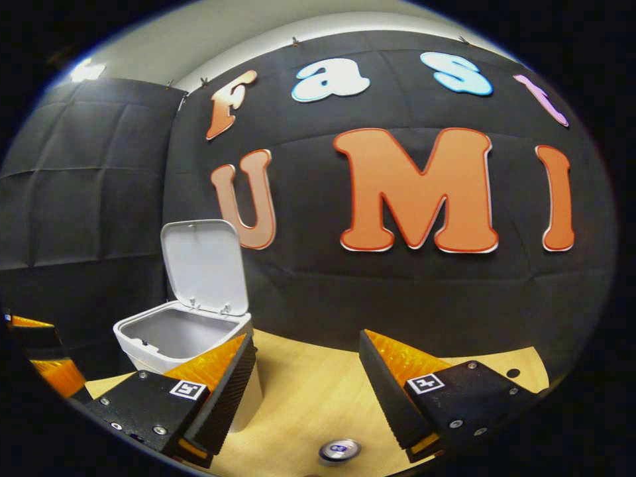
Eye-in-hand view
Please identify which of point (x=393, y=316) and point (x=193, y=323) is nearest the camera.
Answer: Point (x=193, y=323).
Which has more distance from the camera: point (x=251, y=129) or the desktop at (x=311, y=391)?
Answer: Point (x=251, y=129).
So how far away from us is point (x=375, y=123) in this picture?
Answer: Roughly 42.7 centimetres.
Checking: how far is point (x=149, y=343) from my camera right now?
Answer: Roughly 26.5 centimetres.
